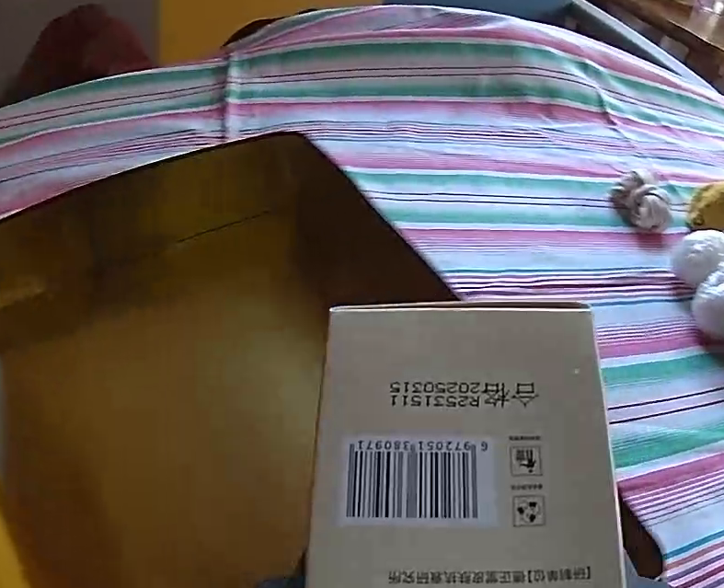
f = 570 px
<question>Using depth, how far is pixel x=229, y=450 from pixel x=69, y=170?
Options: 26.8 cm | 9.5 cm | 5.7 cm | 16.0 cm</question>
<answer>26.8 cm</answer>
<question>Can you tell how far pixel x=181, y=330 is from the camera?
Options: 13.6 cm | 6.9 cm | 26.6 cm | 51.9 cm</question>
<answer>26.6 cm</answer>
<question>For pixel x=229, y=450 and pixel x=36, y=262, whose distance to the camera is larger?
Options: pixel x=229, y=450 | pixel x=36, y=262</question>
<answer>pixel x=36, y=262</answer>
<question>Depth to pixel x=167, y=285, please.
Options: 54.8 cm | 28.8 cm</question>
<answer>28.8 cm</answer>
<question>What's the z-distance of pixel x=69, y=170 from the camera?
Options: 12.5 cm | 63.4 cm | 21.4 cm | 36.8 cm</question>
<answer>36.8 cm</answer>
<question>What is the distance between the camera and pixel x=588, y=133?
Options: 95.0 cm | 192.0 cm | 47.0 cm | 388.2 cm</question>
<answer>47.0 cm</answer>
